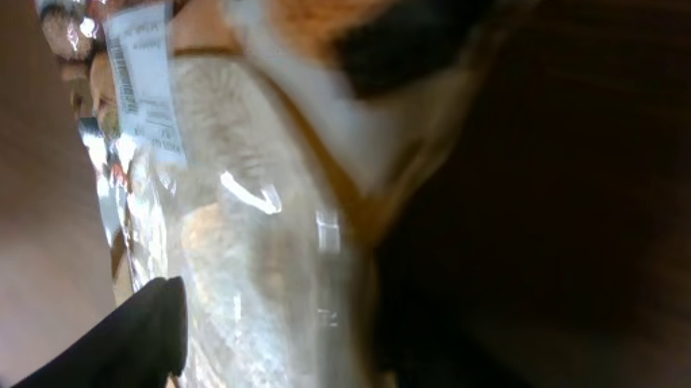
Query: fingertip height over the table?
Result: 1.8 cm
